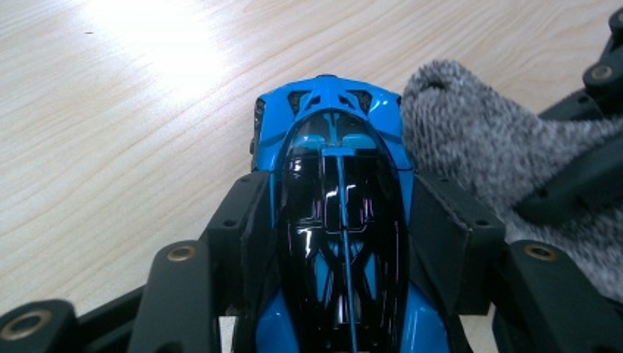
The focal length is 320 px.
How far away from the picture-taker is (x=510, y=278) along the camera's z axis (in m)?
0.062

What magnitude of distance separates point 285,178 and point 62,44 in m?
0.190

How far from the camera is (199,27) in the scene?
0.205 m

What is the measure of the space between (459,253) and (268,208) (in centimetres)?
5.0

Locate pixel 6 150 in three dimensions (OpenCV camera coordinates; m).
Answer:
(-0.145, -0.012, 0.151)

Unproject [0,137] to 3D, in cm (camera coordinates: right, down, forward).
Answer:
(-15.2, -1.9, 15.5)

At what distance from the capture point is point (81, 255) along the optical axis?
0.413 feet

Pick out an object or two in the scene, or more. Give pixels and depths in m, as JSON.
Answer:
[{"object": "cloth", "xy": [487, 140], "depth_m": 0.099}]

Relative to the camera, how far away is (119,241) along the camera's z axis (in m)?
0.129

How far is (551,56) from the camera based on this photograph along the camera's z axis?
199mm

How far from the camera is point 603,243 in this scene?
102 millimetres

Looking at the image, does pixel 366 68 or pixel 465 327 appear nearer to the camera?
pixel 465 327

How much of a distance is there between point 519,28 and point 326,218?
0.713 ft

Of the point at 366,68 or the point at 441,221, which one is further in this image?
the point at 366,68

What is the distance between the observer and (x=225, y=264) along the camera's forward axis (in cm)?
7.1

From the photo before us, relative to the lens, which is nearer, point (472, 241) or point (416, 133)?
point (472, 241)

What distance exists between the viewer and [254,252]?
0.077m

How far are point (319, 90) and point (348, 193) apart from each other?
70mm
